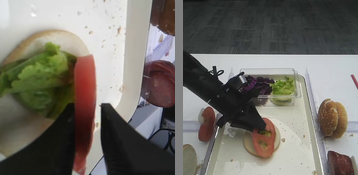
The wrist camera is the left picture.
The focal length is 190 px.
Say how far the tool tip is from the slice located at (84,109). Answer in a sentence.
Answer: The slice located at (84,109) sits 2.1cm from the gripper's fingertips.
